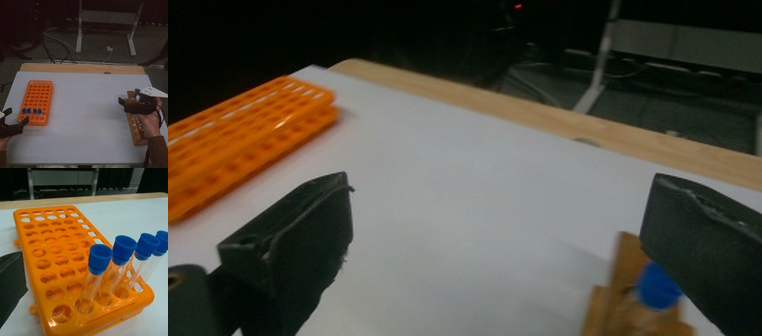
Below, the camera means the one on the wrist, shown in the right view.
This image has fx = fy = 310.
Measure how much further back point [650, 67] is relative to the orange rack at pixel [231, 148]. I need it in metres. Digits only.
1.478
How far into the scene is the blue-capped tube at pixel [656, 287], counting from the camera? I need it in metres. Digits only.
0.117
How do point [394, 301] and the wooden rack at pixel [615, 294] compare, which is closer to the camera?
wooden rack at pixel [615, 294]
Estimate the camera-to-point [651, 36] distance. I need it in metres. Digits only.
1.395
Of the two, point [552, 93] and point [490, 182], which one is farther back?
point [552, 93]
